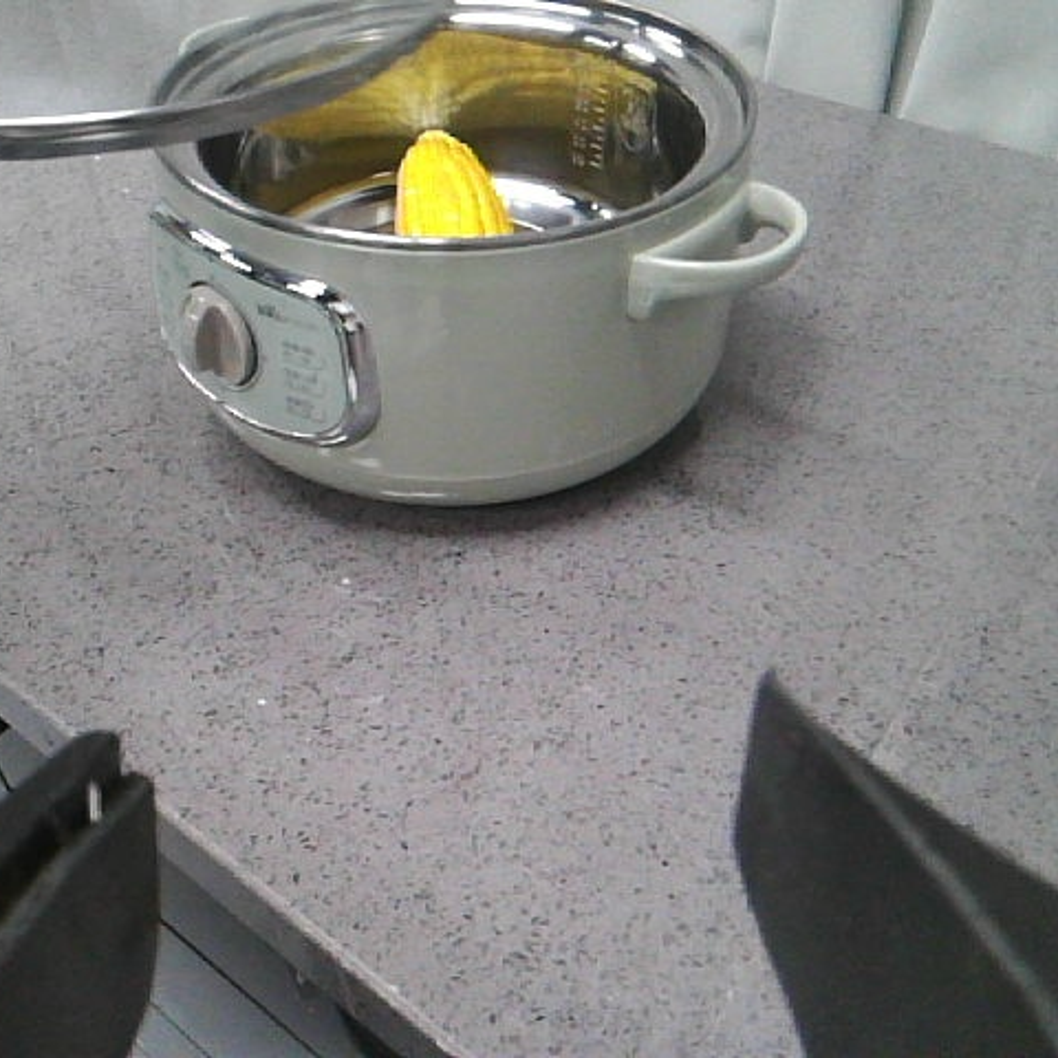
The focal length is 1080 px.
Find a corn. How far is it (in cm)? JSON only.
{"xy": [448, 197], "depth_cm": 46.0}
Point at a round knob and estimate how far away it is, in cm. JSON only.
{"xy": [221, 340], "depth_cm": 39.6}
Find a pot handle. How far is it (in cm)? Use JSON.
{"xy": [662, 274], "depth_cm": 36.6}
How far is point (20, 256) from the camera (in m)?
0.610
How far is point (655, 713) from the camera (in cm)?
37.9
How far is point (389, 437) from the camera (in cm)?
40.0
